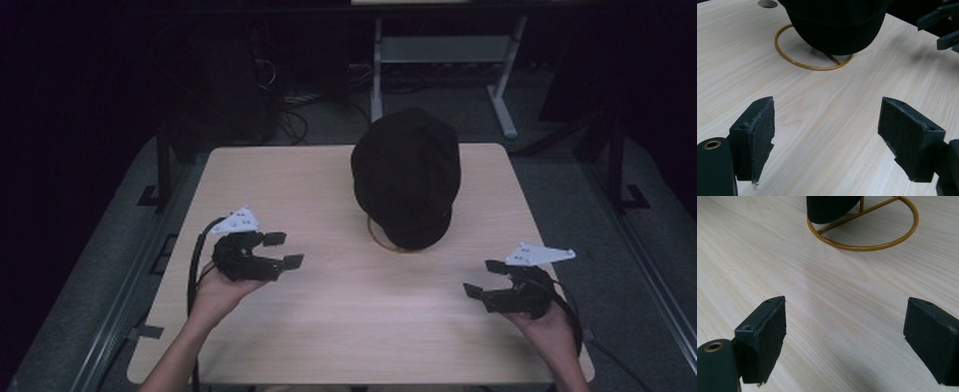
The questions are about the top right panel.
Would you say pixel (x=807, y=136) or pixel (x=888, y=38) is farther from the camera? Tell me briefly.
Pixel (x=888, y=38) is farther.
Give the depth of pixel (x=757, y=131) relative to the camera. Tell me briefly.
Pixel (x=757, y=131) sits about 0.072 m away.
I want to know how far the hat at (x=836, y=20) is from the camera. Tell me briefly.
About 0.231 m from the camera.
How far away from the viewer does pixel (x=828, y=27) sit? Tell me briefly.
The camera is 0.268 m from pixel (x=828, y=27).
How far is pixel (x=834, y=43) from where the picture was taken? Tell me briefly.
Estimated at 0.291 m.
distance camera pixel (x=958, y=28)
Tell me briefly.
Roughly 0.391 m.
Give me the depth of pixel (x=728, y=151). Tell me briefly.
Pixel (x=728, y=151) sits about 0.058 m away.
